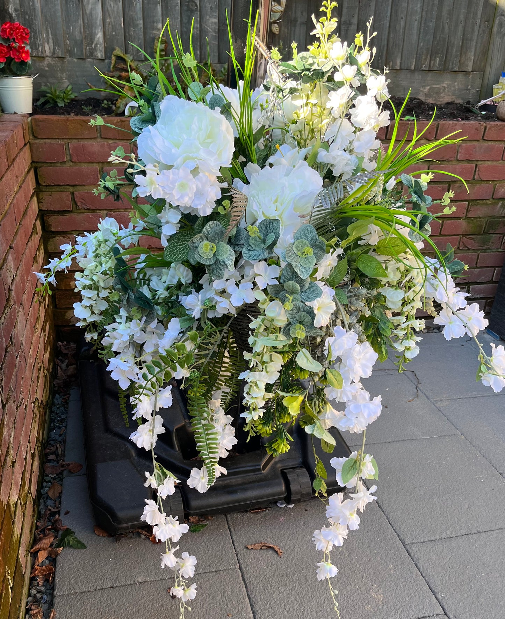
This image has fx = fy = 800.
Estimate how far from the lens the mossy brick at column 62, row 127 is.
265 centimeters
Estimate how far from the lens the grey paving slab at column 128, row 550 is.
212 centimeters
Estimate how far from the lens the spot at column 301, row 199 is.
163 centimeters
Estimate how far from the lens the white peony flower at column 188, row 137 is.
162 centimeters
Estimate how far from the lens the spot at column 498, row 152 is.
303 centimeters
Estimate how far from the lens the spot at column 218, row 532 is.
218 centimeters
